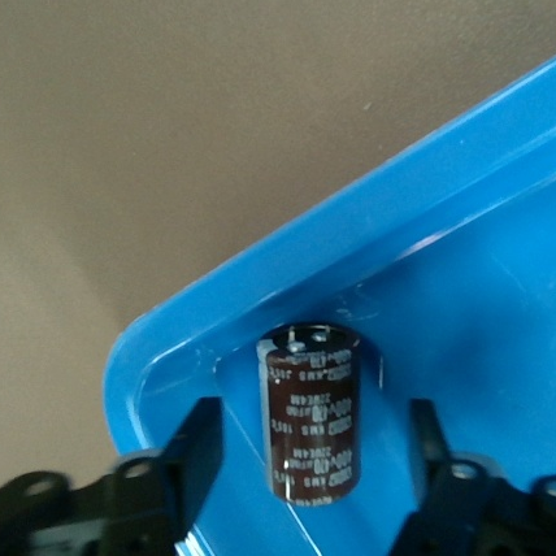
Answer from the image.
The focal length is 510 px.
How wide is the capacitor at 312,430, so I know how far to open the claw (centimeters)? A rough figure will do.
3 centimetres

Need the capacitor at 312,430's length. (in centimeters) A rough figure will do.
5 centimetres

